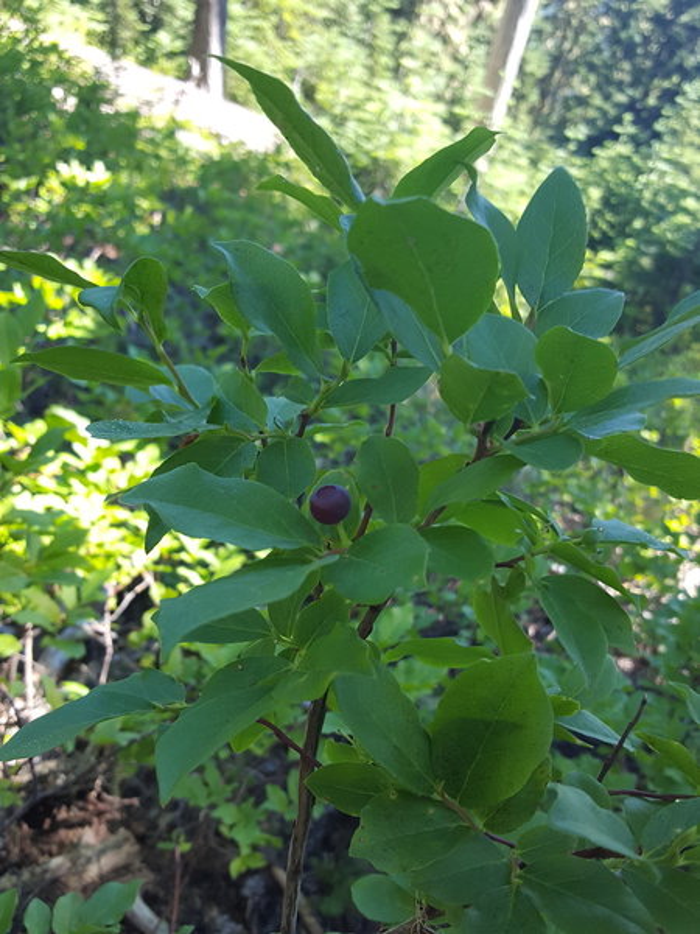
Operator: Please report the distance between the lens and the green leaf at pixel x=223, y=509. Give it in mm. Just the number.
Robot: 254
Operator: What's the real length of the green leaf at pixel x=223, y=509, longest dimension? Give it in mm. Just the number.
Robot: 40
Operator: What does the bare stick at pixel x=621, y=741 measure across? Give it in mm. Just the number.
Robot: 2
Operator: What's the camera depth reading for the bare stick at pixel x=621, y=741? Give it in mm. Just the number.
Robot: 299
